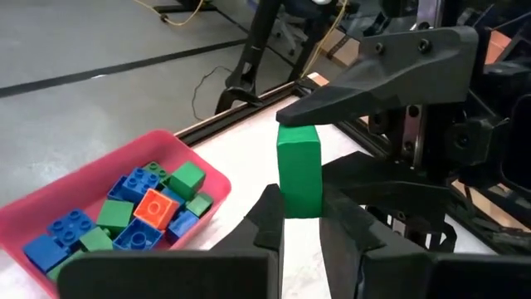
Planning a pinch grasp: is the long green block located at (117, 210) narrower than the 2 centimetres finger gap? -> no
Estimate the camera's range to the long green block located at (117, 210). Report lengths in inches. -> ~11.1 inches
